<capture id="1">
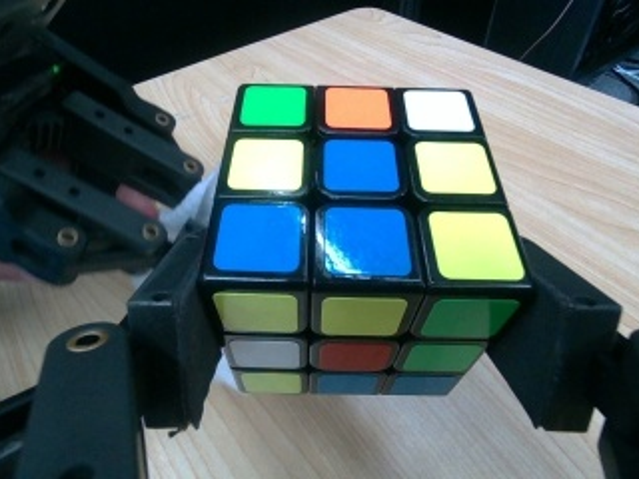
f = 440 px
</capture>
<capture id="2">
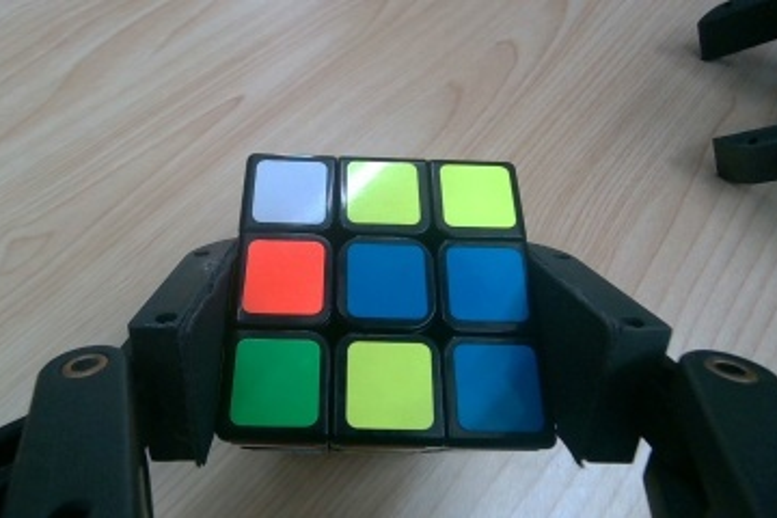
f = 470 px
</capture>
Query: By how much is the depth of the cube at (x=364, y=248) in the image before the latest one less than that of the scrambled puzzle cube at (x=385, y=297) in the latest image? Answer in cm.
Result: 2.5 cm
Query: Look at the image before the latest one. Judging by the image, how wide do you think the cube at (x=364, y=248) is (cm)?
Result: ~4.8 cm
